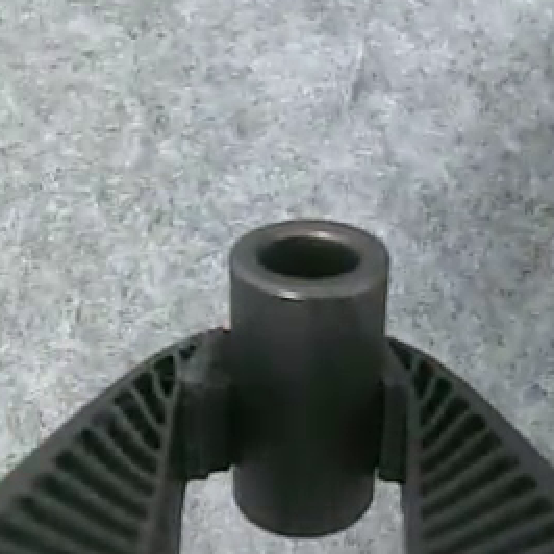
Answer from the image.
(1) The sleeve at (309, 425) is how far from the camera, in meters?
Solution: Roughly 0.116 m from the viewpoint.
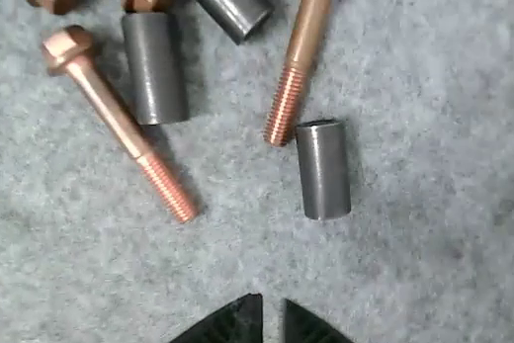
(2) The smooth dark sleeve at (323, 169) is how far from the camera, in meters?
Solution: Roughly 0.159 m from the viewpoint.
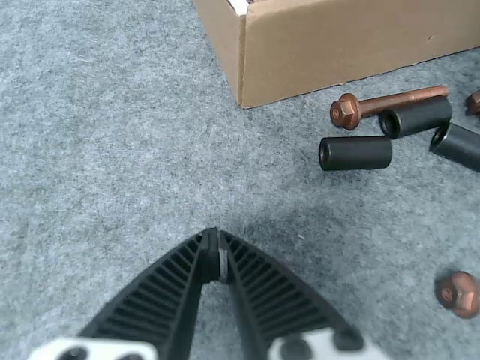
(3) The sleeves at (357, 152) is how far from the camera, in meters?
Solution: Roughly 0.177 m from the viewpoint.
